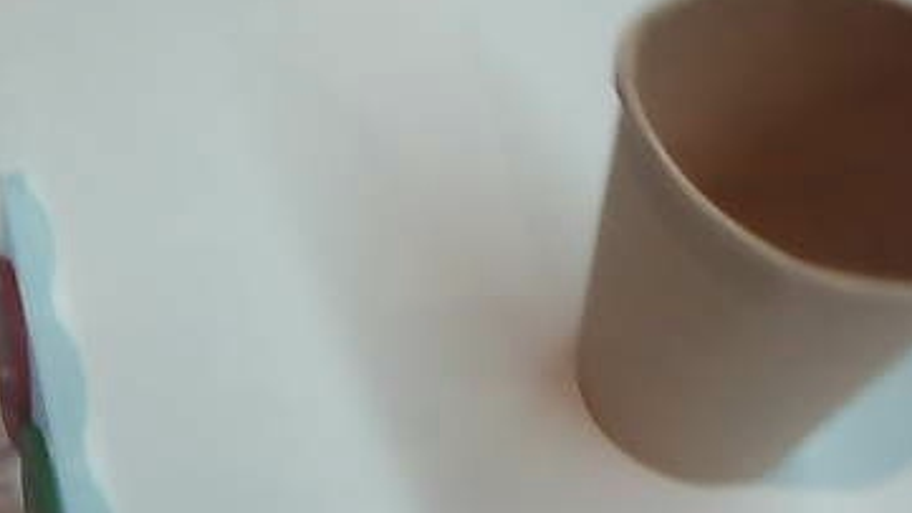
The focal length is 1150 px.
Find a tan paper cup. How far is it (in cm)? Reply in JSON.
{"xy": [832, 165], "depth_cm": 24.0}
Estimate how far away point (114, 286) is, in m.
0.270
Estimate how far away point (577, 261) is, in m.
0.285
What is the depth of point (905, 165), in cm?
22.5
